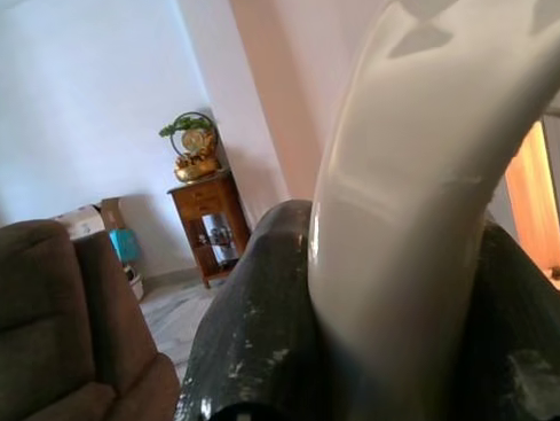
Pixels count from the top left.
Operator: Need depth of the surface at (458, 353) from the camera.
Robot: approx. 6.3 cm
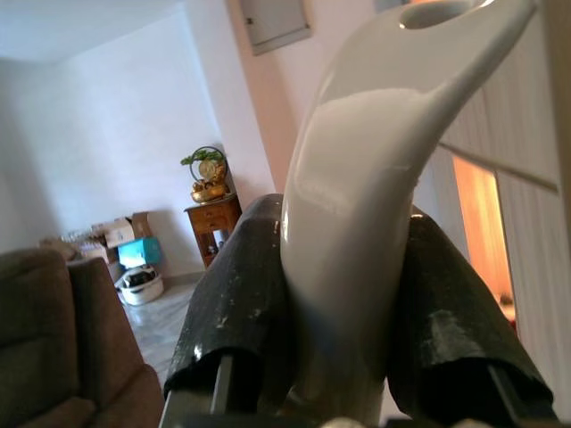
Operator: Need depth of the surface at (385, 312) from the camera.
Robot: approx. 6.1 cm
